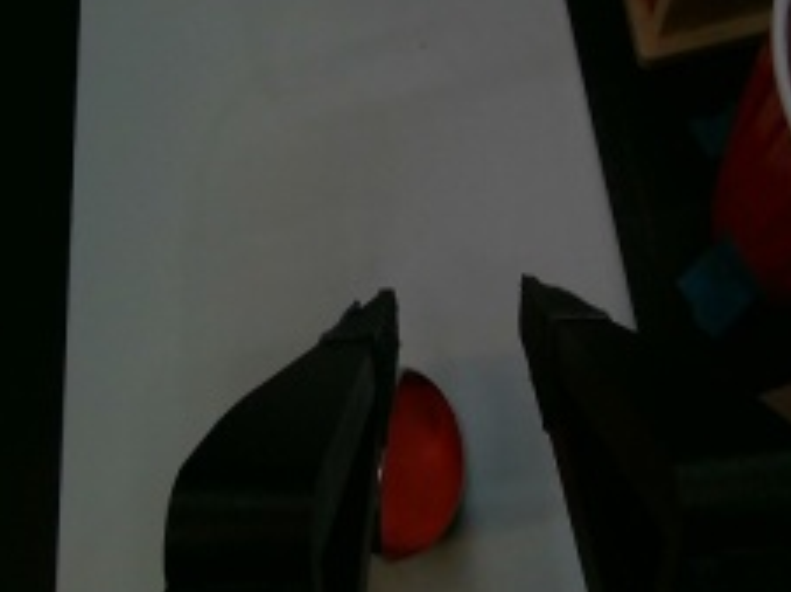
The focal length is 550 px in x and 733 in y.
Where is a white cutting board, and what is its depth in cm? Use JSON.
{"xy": [278, 127], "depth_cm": 26.8}
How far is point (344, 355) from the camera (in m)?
0.10
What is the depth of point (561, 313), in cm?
11.8
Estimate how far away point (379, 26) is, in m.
0.27
